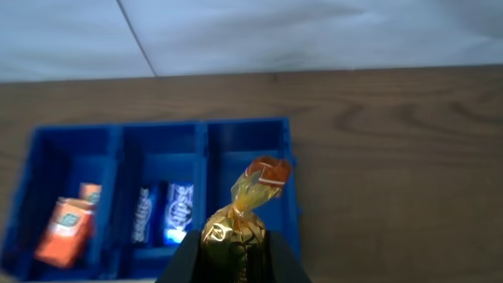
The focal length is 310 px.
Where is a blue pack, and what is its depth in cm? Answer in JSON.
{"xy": [179, 207], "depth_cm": 35.7}
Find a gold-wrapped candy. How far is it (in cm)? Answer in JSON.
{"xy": [232, 241], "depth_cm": 8.2}
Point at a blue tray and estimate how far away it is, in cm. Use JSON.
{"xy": [120, 155], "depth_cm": 33.9}
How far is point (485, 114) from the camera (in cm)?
43.0
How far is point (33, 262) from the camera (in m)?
0.328
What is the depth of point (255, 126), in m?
0.353
